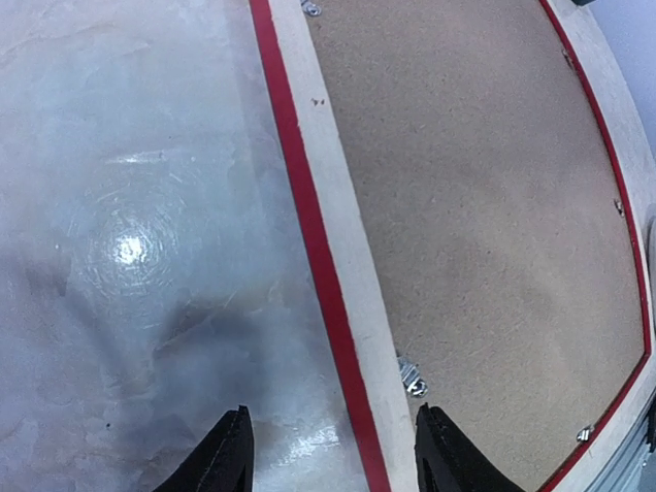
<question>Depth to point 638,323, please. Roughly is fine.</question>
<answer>0.25 m</answer>
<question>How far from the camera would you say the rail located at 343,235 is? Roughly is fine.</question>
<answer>0.13 m</answer>
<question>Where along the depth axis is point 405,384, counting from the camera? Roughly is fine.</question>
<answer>0.14 m</answer>
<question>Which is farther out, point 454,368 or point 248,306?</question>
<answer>point 454,368</answer>
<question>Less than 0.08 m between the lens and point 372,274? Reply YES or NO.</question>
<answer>NO</answer>
